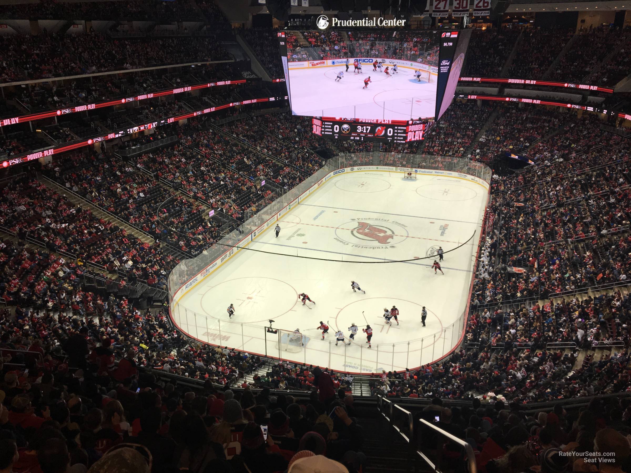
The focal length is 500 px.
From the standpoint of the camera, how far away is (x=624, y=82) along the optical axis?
125ft

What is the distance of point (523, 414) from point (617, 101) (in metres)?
39.7

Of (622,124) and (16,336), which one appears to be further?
(622,124)

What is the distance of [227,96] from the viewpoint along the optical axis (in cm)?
4597

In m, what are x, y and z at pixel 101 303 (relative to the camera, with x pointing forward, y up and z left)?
(19.77, -2.65, 8.49)

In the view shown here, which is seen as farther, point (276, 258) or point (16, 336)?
point (276, 258)

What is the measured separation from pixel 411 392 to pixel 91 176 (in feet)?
79.2

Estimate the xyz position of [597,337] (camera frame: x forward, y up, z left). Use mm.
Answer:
(16688, -3365, -9435)

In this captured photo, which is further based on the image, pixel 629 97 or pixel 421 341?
pixel 629 97

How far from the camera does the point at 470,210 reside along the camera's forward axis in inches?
1436

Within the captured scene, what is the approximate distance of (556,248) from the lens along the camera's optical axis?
81.6ft

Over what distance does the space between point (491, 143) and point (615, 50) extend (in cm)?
1222

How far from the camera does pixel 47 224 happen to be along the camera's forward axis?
81.1 feet

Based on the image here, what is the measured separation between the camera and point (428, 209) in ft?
121

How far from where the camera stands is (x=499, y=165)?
4409cm

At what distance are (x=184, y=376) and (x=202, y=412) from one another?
6.82 meters

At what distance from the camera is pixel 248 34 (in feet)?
168

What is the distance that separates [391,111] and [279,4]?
1038cm

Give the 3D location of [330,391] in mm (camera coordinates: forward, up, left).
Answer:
(7586, -2362, -230)

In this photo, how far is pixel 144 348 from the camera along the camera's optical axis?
700 inches

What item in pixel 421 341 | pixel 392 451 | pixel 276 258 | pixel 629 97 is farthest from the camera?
pixel 629 97

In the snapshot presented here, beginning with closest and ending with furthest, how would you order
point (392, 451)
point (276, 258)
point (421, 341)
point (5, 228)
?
point (392, 451)
point (421, 341)
point (5, 228)
point (276, 258)

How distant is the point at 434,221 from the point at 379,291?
11.2 metres
